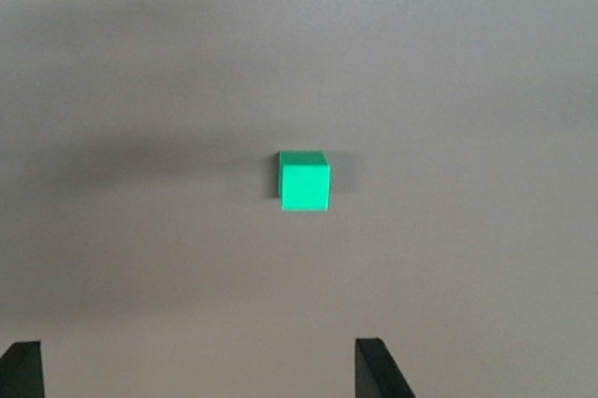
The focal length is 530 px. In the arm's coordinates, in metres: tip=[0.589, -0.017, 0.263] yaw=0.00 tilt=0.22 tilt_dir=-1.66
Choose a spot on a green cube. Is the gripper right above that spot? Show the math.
Green cube: at (303, 170)
Going straight down, the gripper lands at: (224, 118)
Gap right in the image ≈ 0.060 m
Gap up in the image ≈ -0.032 m
Image right, in the arm's axes = (cos(yaw), sin(yaw)) = (cos(0.00), sin(0.00)) = (1.000, 0.000)
Image up, in the arm's axes = (-sin(yaw), cos(yaw)) = (0.000, 1.000)
Move = gap right × image right + gap up × image up = 0.060 × (1.000, 0.000) + (-0.032) × (0.000, 1.000) = (0.060, -0.032) m
Target = tip + move = (0.589, -0.017) + (0.060, -0.032) = (0.649, -0.049) m
Length of the move = √(0.060² + (-0.032)²) = 0.068 m
Lined up (within 0.02 m)? 0.068 ≥ 0.02, so no
